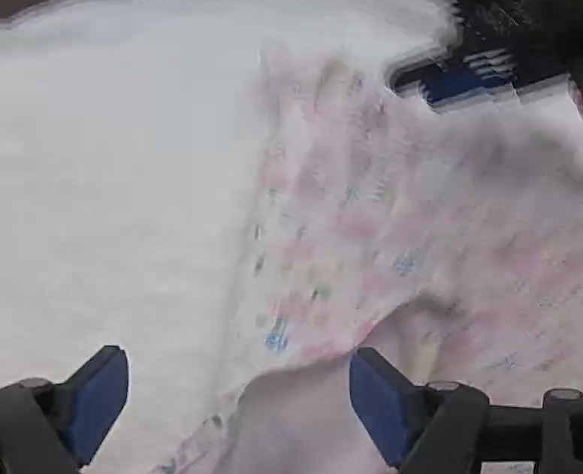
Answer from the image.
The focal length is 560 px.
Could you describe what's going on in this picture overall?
A rumpled piece of pale pink cloth with a small floral pattern lies on a white surface, with part of it folded to show a plainer side. Dark gripper fingers with blue pads reach in at the bottom, and another dark and blue object is at the upper right. The image is somewhat blurry, as if something was moving.
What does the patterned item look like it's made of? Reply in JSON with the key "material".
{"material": "fabric"}
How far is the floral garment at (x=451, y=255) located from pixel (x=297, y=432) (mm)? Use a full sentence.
Measured in 3D, the distance from the floral garment at (x=451, y=255) to pixel (x=297, y=432) is 150 mm.
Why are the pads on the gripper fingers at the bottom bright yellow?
They're blue, not yellow.
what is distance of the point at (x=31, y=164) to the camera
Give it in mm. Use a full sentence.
In camera coordinates, the point at (x=31, y=164) has a depth of 308 mm.
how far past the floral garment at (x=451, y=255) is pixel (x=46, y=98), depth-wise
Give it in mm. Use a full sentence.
Relative to the floral garment at (x=451, y=255), pixel (x=46, y=98) is further back by 64 mm.
